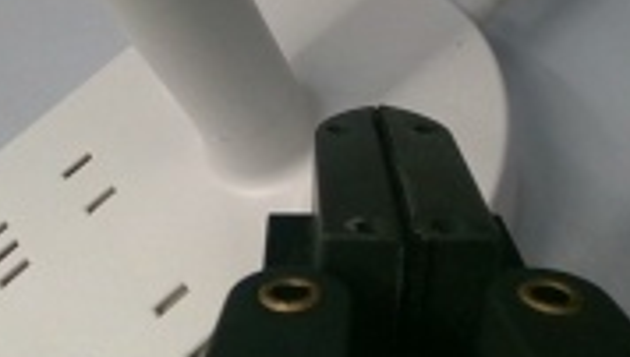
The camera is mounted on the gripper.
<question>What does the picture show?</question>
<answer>A closed black gripper with brass-coloured rings points at a white object that has a thick round post rising from a flat, slotted surface.</answer>
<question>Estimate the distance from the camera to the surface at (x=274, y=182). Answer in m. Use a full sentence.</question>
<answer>The depth of the surface at (x=274, y=182) is 0.159 meters.</answer>
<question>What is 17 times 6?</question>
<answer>17 times 6 is 102.</answer>
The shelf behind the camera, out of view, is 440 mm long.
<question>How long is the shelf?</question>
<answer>The shelf is 440 mm long.</answer>
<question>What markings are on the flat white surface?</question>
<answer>Short, narrow dark slots</answer>
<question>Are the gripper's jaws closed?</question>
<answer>Yes, they're together</answer>
